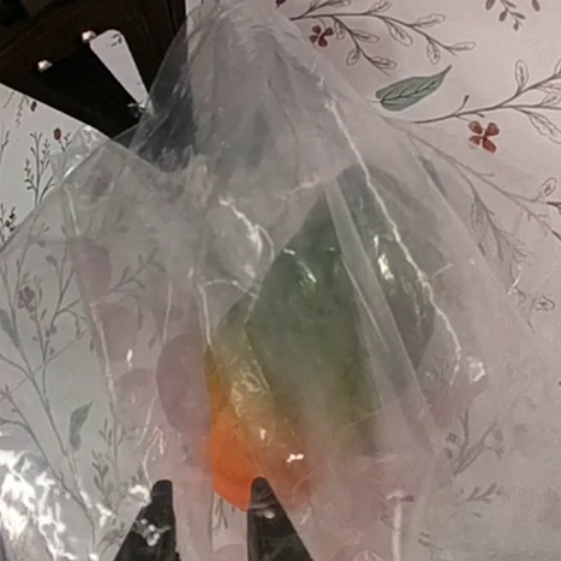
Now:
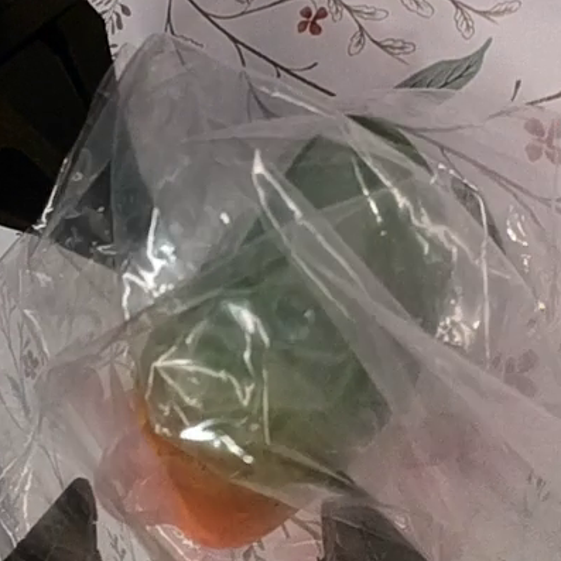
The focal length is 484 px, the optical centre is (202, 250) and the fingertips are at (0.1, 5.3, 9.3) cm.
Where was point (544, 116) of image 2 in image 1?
[483, 120]
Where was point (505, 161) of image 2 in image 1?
[453, 147]
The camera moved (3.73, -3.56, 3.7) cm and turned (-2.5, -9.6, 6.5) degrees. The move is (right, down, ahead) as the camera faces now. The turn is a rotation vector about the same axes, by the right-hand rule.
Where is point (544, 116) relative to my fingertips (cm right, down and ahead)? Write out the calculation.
In image 1: (483, 120)
Lens distortion: too large to triangulate
Depth ~ 10.4 cm
Right of the camera ~ 9.2 cm
Down from the camera ~ -3.6 cm
Offset = (right, down, depth) - fingertips = (9.2, -3.6, 10.4) - (0.1, 5.3, 9.3) = (9.1, -8.9, 1.1) cm
Is that point where the fingertips would close? no
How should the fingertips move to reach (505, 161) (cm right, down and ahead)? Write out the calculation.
In image 1: (453, 147)
Lens distortion: too large to triangulate
Depth ~ 11.1 cm
Right of the camera ~ 8.1 cm
Down from the camera ~ -2.4 cm
Offset = (right, down, depth) - fingertips = (8.1, -2.4, 11.1) - (0.1, 5.3, 9.3) = (8.0, -7.7, 1.8) cm
Is that point where the fingertips would close? no
